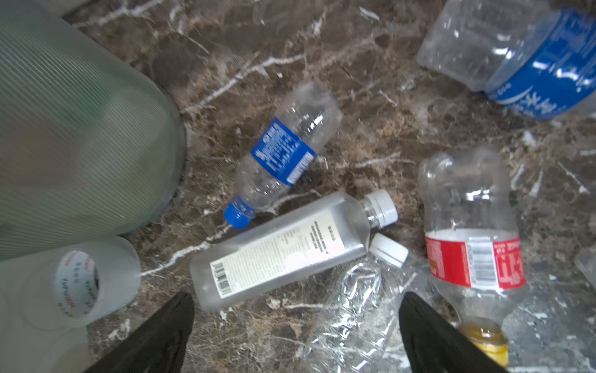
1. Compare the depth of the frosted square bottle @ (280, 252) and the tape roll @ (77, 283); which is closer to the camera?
the frosted square bottle
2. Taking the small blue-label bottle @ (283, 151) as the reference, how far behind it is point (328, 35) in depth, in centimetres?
5.5 centimetres
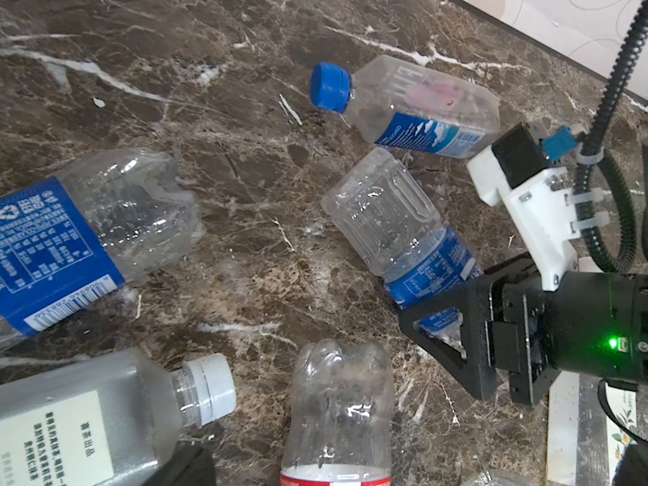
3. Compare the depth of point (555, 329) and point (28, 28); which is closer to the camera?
point (555, 329)
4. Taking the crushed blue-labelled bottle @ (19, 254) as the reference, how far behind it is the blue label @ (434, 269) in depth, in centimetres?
8.1 centimetres
